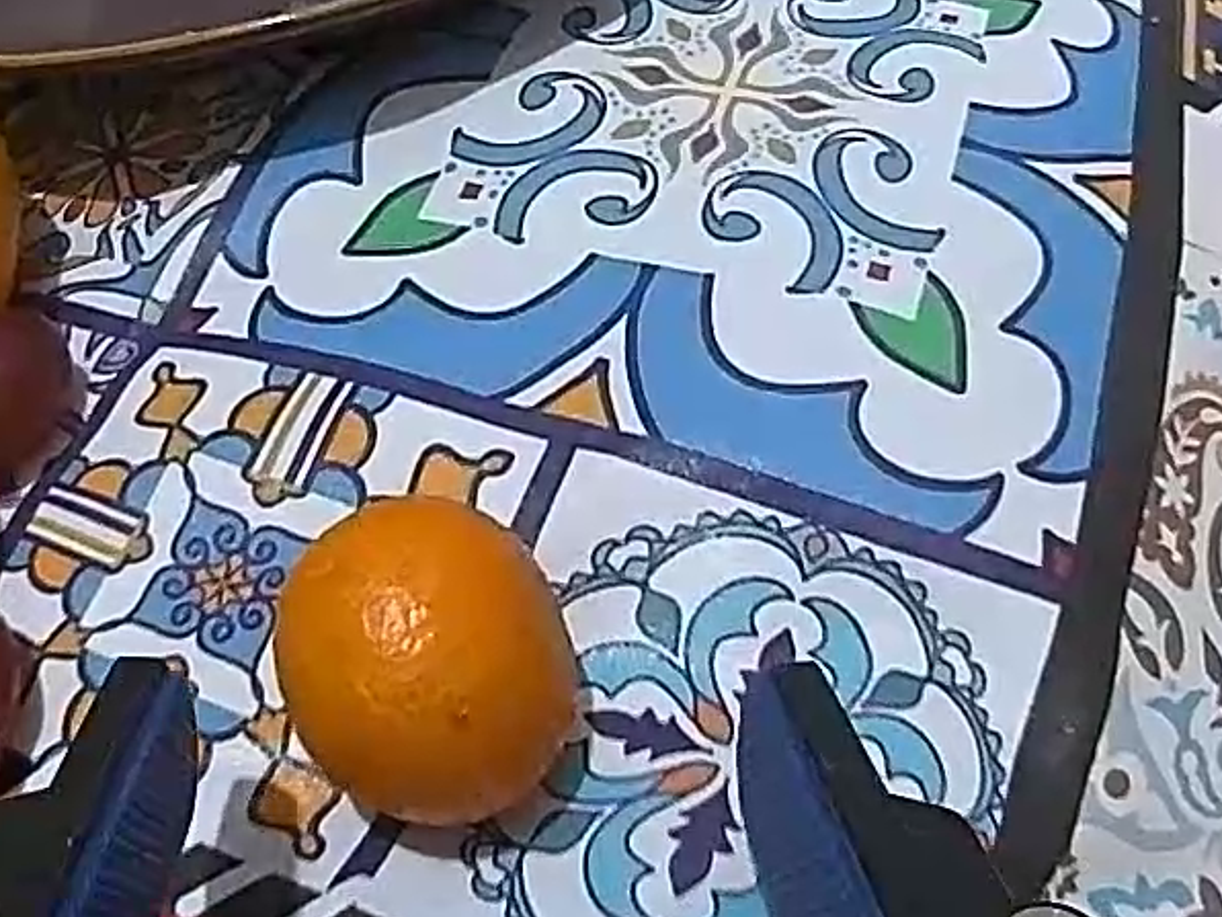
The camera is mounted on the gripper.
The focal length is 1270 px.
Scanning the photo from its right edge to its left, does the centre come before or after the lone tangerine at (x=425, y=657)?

before

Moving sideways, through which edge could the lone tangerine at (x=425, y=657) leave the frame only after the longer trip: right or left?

right

